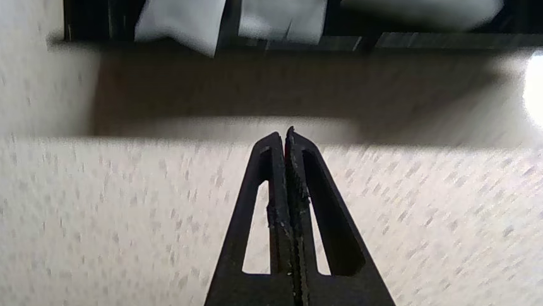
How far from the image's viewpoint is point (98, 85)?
21.4 centimetres

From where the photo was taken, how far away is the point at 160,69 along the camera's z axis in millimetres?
213

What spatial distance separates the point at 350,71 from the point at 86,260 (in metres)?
0.175

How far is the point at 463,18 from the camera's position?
191mm

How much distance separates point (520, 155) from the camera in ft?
0.699

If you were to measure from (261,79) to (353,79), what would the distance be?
0.047m

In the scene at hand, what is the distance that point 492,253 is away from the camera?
8.52 inches

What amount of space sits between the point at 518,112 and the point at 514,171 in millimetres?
30

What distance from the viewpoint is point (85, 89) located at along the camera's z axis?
214mm

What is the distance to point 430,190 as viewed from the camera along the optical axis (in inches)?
8.47

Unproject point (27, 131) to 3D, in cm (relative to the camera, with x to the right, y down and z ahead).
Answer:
(-13.2, -1.2, 21.5)

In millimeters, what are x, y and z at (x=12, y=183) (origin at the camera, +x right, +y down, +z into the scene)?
(-143, 17, 217)

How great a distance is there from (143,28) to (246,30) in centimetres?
5.5

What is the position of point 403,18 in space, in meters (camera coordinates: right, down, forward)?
(0.062, -0.063, 0.198)

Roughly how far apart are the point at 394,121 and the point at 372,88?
2.0cm

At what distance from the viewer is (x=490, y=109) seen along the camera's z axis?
21.2 cm

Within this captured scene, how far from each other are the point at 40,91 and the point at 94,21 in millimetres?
59

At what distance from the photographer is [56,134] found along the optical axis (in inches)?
8.47
